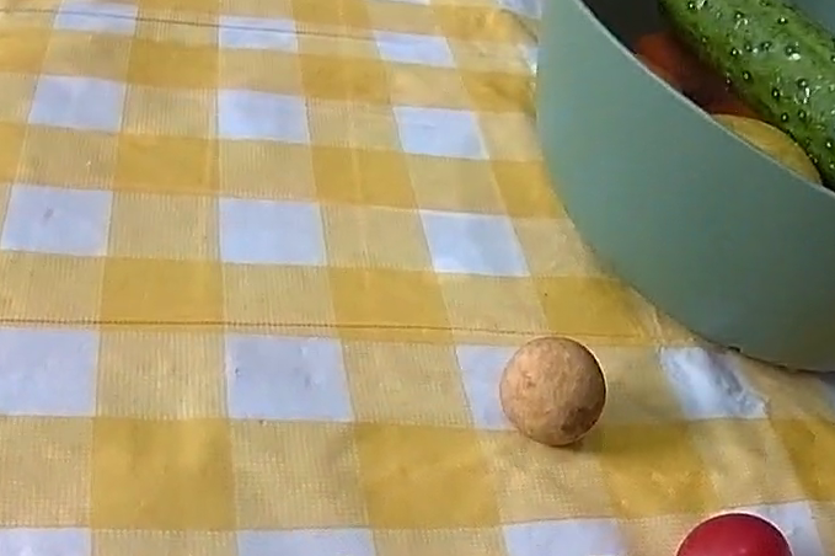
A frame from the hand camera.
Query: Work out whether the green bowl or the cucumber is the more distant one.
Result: the cucumber
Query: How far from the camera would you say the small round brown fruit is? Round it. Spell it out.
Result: nine inches
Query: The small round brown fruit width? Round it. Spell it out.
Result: one inch
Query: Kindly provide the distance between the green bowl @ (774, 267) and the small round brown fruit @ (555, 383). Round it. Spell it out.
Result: three inches
